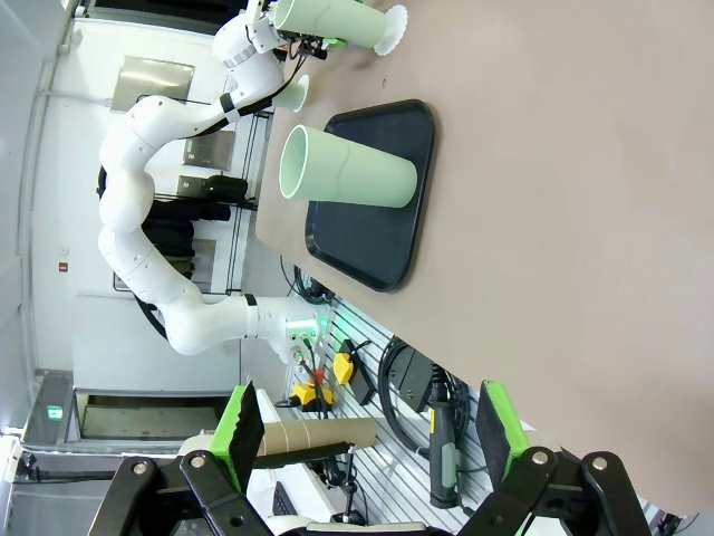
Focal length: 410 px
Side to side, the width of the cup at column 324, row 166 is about 2.9 in.
